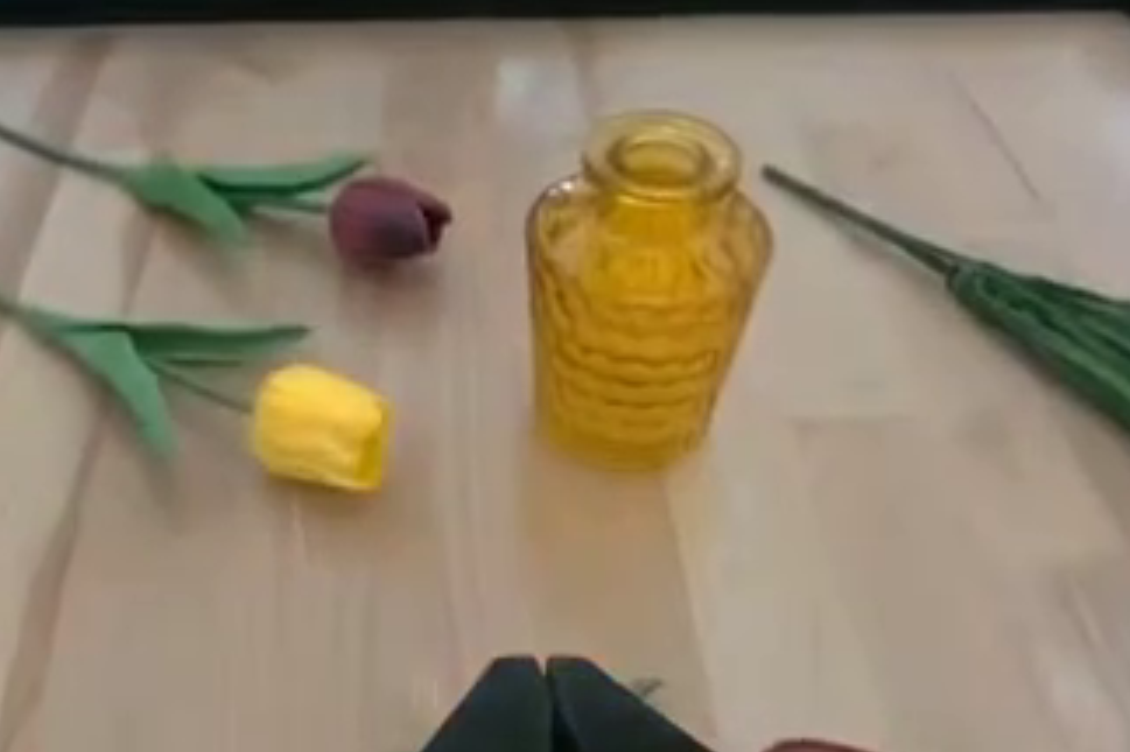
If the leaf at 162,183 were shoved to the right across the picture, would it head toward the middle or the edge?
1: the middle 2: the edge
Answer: 1
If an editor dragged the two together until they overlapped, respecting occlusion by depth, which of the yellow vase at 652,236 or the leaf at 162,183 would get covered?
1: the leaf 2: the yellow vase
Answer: 1
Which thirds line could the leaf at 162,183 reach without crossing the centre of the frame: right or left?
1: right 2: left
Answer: 2
